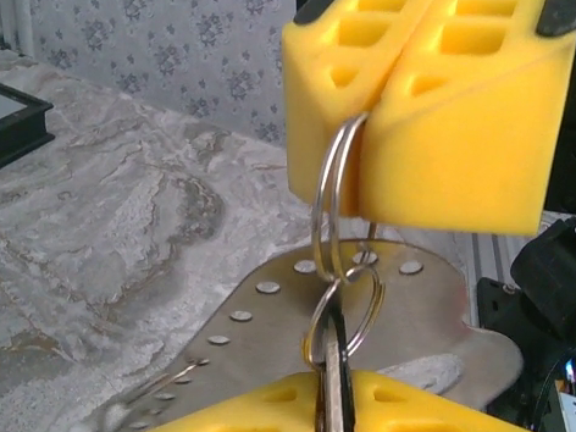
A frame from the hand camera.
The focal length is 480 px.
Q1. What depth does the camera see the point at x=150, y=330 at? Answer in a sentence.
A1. The range from the camera to the point at x=150, y=330 is 39.9 centimeters.

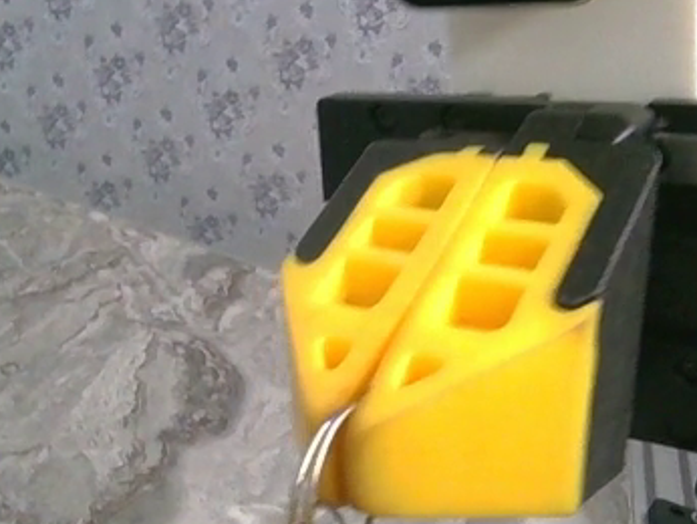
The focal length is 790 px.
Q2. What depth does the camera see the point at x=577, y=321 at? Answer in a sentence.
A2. The range from the camera to the point at x=577, y=321 is 10.5 centimeters.

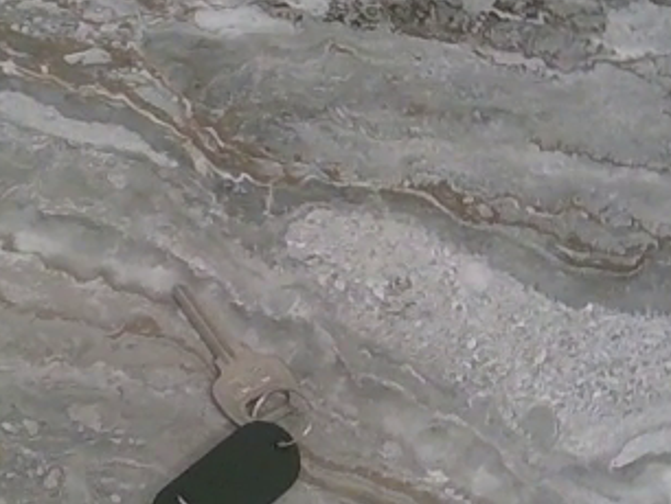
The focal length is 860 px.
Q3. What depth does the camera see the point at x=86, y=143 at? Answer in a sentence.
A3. The range from the camera to the point at x=86, y=143 is 29.2 centimeters.

